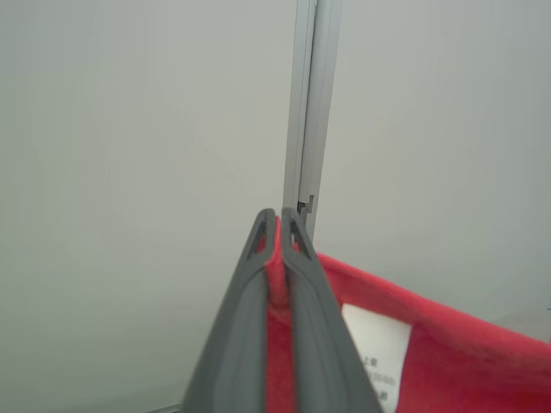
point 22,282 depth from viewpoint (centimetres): 40.0
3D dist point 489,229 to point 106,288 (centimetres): 82.7
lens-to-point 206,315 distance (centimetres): 51.3
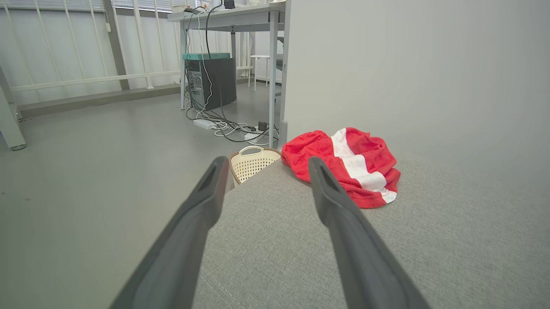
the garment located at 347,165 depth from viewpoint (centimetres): 35.5
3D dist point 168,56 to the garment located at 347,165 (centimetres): 285.7
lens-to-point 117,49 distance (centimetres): 218.7
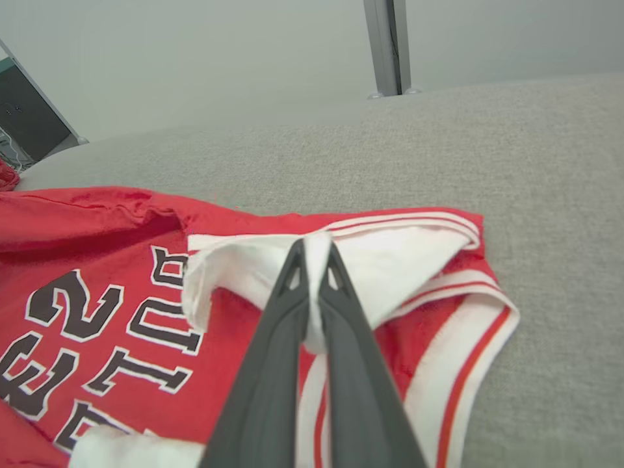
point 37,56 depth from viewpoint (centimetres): 81.5
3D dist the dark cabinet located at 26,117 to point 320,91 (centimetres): 196.9
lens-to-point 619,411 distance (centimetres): 10.2
